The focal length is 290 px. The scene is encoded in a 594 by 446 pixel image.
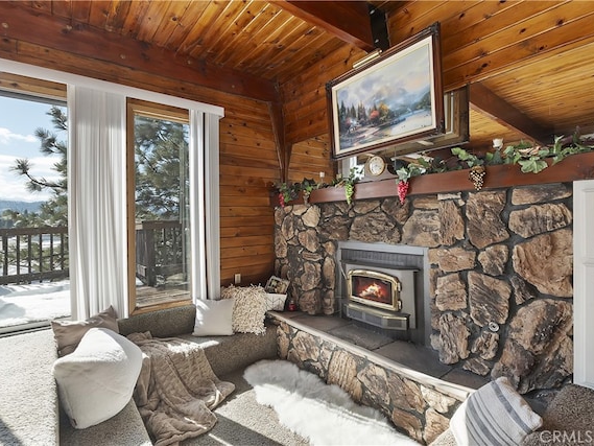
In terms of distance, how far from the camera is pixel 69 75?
2.30 metres

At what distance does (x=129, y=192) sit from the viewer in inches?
104

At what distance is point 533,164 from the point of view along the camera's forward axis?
155 cm

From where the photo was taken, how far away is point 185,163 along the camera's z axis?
9.91 ft

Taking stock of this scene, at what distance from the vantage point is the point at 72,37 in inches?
95.1

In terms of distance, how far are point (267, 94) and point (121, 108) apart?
1.56m

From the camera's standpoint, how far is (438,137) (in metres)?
2.10

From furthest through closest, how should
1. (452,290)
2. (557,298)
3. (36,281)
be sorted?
(36,281)
(452,290)
(557,298)

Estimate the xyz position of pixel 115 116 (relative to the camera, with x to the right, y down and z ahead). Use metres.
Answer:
(-1.56, -0.91, 2.54)

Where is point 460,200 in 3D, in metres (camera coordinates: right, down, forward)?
(1.07, -0.15, 1.91)

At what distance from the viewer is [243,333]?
2837 millimetres

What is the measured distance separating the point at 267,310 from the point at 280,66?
257cm

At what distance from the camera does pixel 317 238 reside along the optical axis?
119 inches

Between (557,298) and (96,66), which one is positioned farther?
(96,66)

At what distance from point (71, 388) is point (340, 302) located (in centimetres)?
214

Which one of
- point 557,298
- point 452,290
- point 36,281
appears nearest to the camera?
point 557,298

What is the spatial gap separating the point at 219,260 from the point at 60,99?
1.92 meters

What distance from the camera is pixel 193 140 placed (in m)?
2.95

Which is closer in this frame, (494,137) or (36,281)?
(494,137)

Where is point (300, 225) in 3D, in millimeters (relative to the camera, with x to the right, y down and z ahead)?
(34, 23, 3209)

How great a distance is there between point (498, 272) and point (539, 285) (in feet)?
0.64

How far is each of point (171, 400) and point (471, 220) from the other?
2.42 m

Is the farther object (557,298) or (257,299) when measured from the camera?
(257,299)
